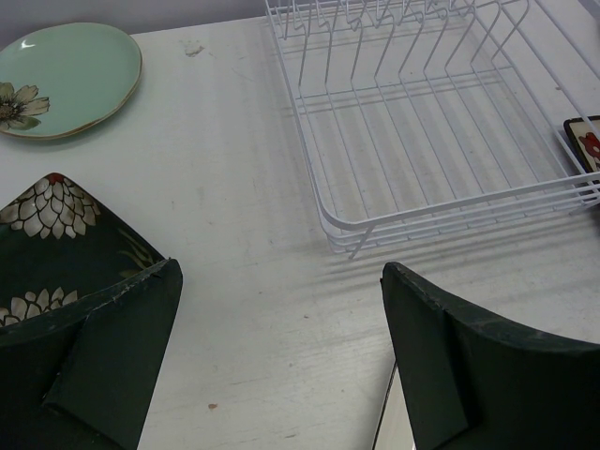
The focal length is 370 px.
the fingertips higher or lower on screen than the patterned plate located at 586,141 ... lower
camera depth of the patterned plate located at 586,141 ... 396 mm
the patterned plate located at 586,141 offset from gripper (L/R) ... right: 322 mm
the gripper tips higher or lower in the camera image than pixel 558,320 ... higher
